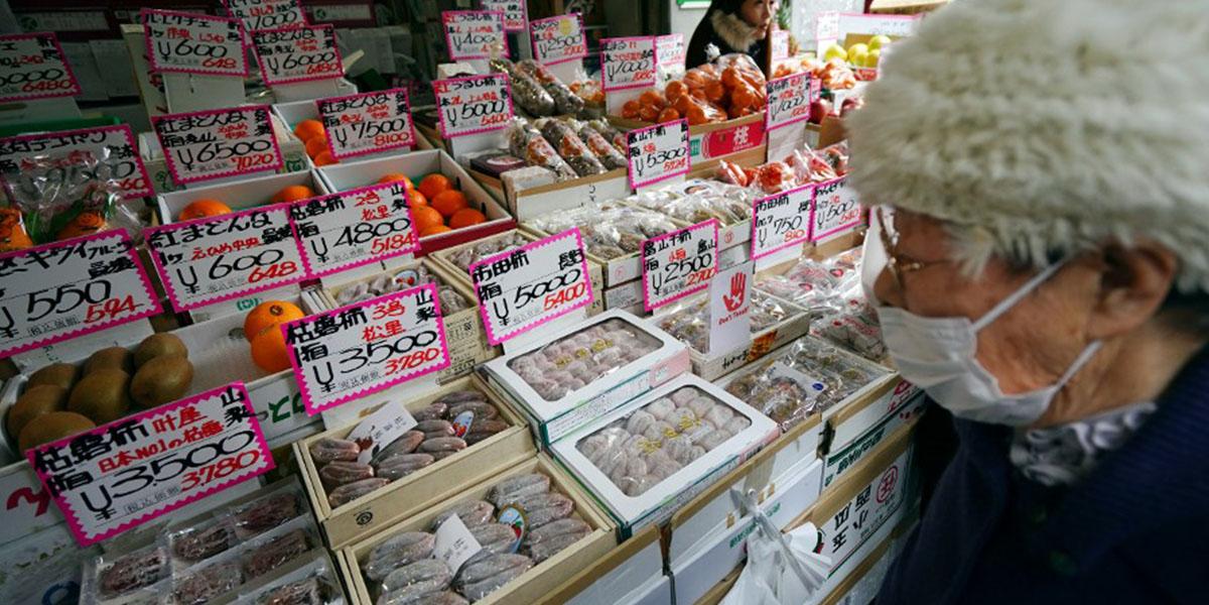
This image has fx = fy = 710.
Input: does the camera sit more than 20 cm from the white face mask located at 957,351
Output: Yes
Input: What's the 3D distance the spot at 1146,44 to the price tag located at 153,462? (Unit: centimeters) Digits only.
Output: 72.4
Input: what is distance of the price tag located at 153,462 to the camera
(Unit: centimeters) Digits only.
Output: 59.7
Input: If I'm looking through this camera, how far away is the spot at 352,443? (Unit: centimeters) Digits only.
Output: 68.0
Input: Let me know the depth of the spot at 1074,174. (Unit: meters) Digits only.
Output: 0.311
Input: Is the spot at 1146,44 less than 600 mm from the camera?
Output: Yes
